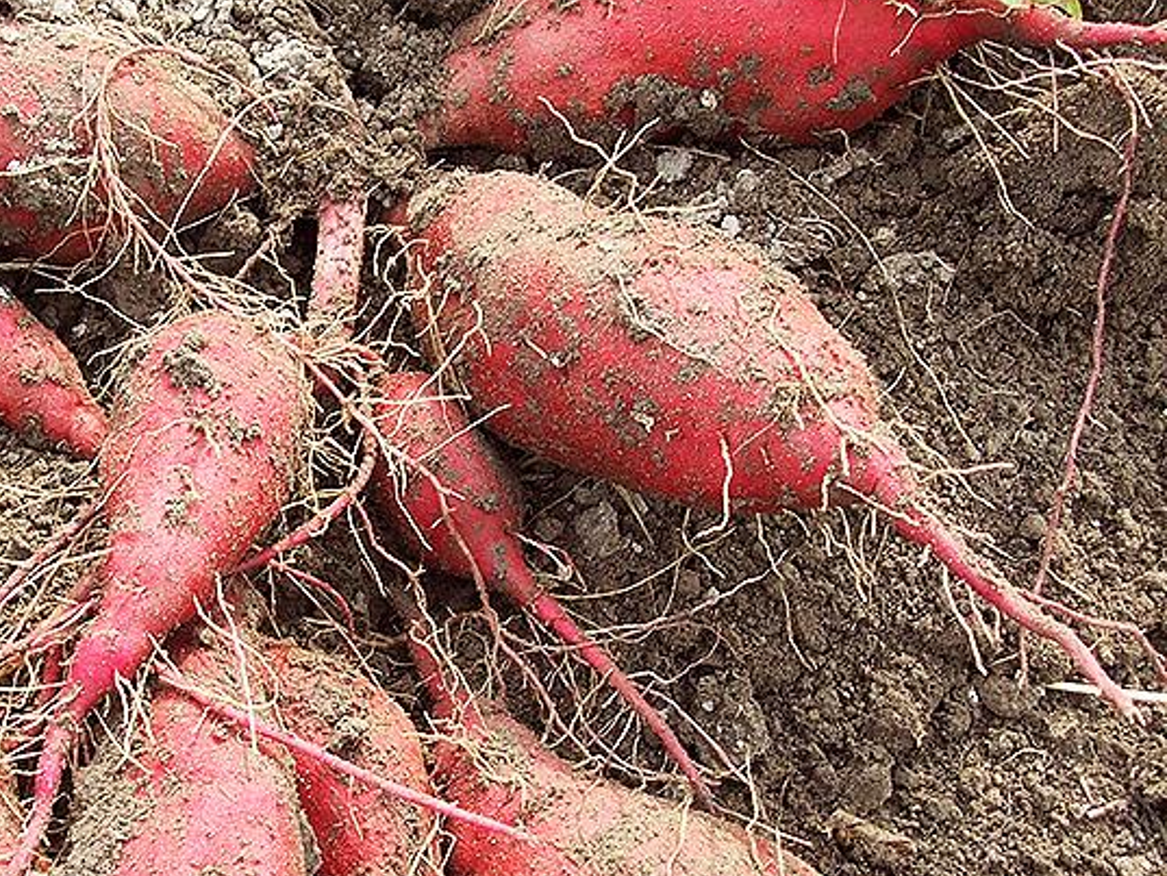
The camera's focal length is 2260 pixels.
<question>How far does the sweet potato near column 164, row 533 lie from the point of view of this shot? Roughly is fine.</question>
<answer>~0.52 meters</answer>
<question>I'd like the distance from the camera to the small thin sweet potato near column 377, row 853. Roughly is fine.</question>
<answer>~0.52 meters</answer>
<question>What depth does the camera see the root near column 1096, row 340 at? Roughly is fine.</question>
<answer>~0.55 meters</answer>
